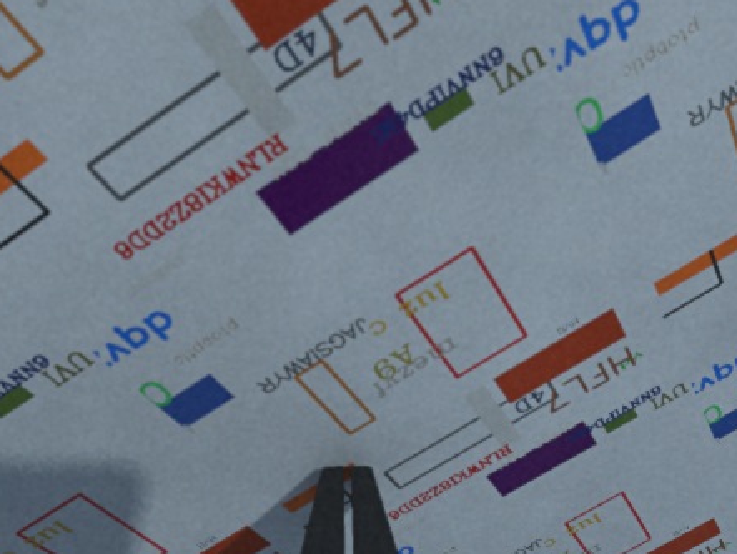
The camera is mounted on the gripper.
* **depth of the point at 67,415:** 8.3 cm
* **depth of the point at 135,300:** 7.7 cm
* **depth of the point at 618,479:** 11.6 cm
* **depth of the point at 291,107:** 6.9 cm
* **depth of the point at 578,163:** 8.0 cm
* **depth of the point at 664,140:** 8.1 cm
